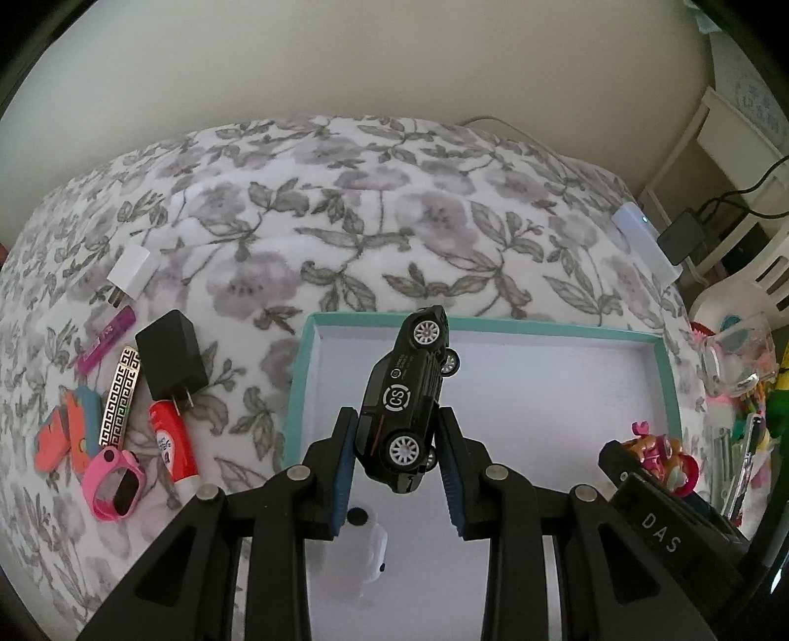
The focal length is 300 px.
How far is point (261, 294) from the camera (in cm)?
20.9
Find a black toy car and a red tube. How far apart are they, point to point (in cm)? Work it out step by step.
Black toy car: at (395, 450), depth ≈ 9.6 cm
Red tube: at (173, 444), depth ≈ 14.3 cm
Gap across the image ≈ 13.9 cm
Depth gap = 14.3 - 9.6 = 4.7 cm
Straight-line distance = sqrt(gap across the image^2 + depth gap^2) = sqrt(13.9^2 + 4.7^2) = 14.7 cm
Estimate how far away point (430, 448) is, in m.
0.11
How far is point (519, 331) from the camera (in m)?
0.19
